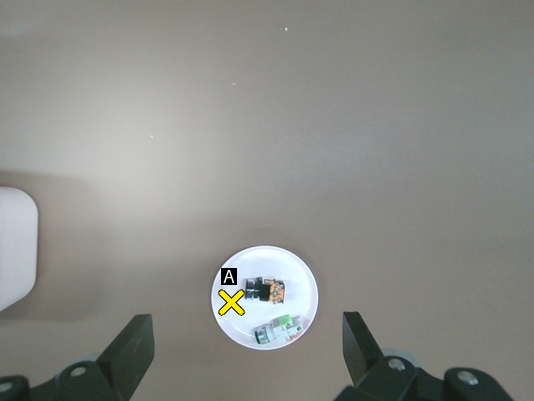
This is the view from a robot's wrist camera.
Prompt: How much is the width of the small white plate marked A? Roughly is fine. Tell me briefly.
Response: About 19 cm, judging by the image.

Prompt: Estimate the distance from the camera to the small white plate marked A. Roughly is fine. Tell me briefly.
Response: Maybe 57 cm.

